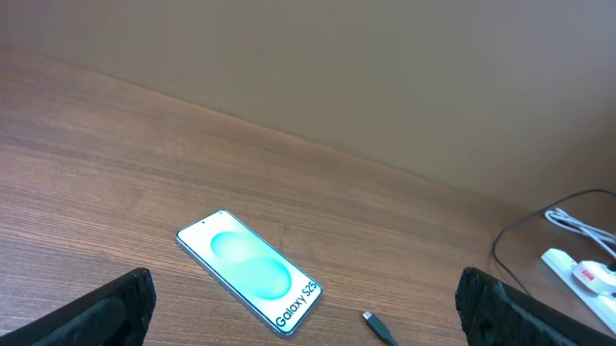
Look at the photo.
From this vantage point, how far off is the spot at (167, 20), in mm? 508 mm.
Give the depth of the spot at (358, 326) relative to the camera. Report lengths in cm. 30.4 cm.
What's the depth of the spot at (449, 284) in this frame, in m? 0.413 m.
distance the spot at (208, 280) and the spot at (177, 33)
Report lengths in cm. 42.7 cm.
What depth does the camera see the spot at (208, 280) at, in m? 0.285 m.
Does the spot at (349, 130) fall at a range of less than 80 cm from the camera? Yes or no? Yes.
